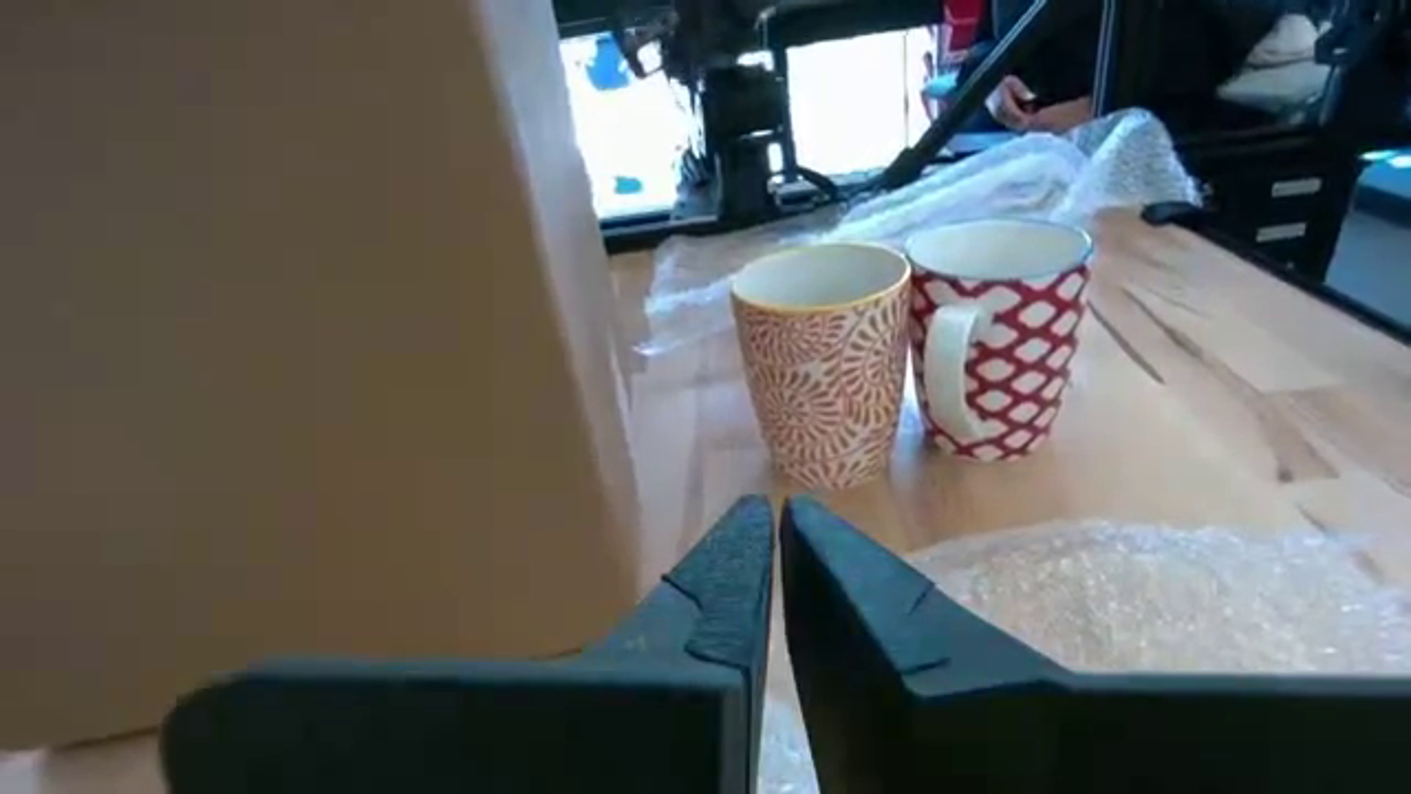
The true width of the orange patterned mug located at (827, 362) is 7.5 centimetres.
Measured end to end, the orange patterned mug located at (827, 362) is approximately 12.6 centimetres.
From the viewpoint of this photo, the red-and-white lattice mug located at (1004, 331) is 32.1 centimetres away.
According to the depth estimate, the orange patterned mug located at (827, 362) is 31.7 centimetres from the camera.
